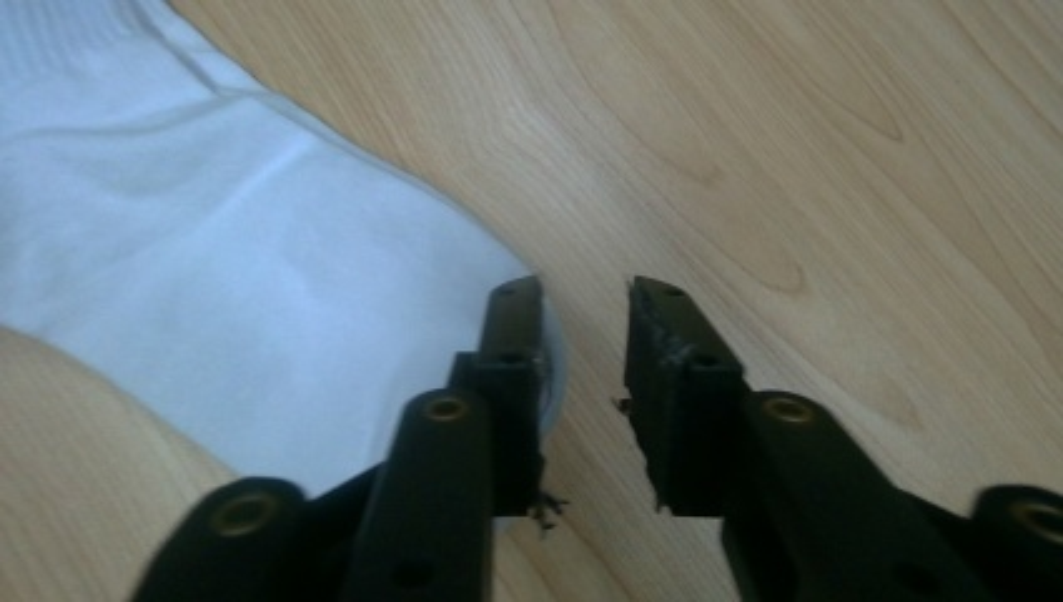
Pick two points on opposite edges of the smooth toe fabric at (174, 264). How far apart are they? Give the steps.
True span ≈ 9.1 cm
Opposite edges: (100, 372), (287, 102)
Span in the image = √((287 − 100)² + (372 − 102)²) = 328 px
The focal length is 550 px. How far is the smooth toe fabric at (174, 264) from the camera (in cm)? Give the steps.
Distance from the camera = focal length × true span ÷ span in the image = 550 × 9.1 ÷ 328 = 15.3 cm
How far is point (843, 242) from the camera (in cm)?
17.1
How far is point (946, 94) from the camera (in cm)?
18.6
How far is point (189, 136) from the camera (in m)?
0.159
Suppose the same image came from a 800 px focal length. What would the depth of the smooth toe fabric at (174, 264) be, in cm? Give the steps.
Distance from the camera = focal length × true span ÷ span in the image = 800 × 9.1 ÷ 328 = 22.2 cm
